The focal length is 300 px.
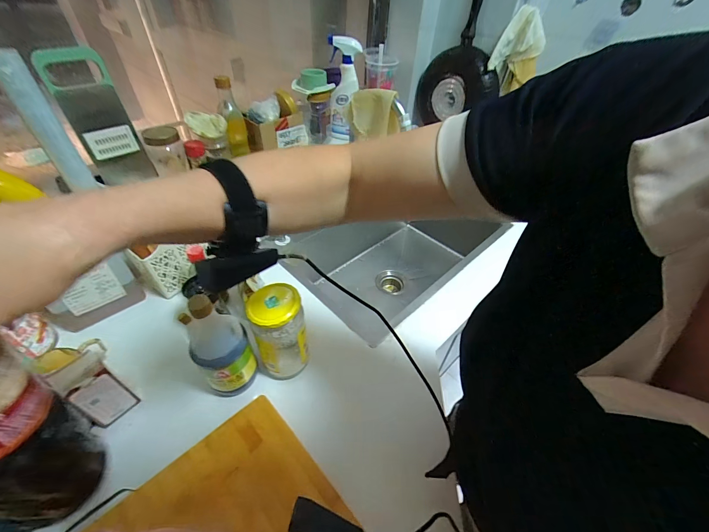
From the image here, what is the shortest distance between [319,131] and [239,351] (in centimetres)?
73.4

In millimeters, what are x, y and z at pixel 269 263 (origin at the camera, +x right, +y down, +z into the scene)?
(-84, -3, 296)

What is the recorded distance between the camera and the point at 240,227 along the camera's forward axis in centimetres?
24.3

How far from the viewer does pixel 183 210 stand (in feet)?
0.682

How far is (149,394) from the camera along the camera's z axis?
53.1 centimetres

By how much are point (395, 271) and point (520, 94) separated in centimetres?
84.6

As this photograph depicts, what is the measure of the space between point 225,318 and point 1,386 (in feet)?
0.829

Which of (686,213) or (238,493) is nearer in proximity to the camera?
(686,213)

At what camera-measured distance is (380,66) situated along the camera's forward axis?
974mm

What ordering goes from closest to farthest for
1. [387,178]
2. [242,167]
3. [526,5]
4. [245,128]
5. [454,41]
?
[242,167] < [387,178] < [245,128] < [526,5] < [454,41]

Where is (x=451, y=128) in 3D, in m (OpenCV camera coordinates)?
(0.079, -0.112, 0.245)

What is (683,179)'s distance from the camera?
0.147 metres

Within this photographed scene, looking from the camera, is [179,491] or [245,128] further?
[245,128]

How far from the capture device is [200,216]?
0.217m

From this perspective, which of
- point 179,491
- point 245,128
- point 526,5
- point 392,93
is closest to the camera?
point 179,491

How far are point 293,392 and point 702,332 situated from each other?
523mm

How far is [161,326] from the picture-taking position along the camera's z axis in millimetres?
667

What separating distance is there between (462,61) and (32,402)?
44.83 inches

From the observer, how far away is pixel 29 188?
53.9 centimetres

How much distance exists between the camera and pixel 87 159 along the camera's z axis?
2.099 feet

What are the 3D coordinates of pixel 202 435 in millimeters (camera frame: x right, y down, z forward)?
(-254, 284, 506)

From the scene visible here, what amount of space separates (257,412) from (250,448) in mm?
53

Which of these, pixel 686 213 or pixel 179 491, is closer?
pixel 686 213
